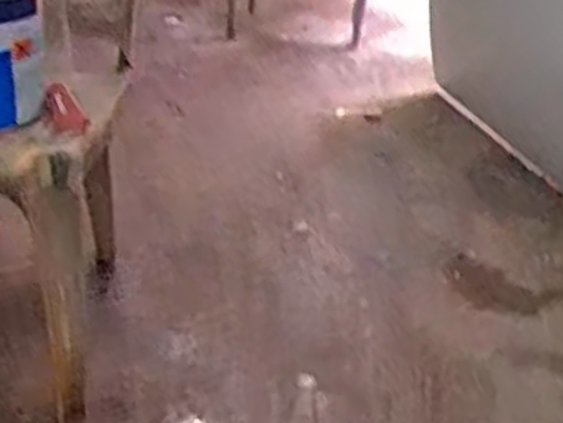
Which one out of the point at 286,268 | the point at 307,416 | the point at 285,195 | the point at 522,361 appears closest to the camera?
the point at 307,416

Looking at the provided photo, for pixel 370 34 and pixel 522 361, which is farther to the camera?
pixel 370 34

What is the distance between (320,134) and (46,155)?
105.3 centimetres

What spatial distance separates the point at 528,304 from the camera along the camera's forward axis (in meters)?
1.58

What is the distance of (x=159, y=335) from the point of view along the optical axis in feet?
4.56

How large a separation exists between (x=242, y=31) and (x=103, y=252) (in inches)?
45.39

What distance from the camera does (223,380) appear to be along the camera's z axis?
1356mm

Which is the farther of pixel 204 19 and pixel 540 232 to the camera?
pixel 204 19

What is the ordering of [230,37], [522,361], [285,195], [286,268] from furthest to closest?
[230,37] → [285,195] → [286,268] → [522,361]

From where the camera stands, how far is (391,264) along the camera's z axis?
1.69m

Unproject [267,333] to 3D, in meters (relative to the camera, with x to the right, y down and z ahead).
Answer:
(-0.022, 0.196, 1.465)

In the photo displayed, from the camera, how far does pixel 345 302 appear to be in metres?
1.57

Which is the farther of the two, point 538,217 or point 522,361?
point 538,217

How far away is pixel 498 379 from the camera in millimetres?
1438

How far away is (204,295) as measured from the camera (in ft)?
5.08

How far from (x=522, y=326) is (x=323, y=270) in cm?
35.1

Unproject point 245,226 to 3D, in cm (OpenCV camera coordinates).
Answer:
(-7.0, 2.9, 176.9)

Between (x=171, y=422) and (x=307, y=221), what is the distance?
1.845 ft

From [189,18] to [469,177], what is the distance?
0.99 metres

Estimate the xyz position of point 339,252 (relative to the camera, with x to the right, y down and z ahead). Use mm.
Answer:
(106, 75, 1675)

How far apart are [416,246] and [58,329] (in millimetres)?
708

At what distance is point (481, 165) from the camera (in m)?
2.01

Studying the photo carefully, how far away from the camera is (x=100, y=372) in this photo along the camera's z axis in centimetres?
132.5
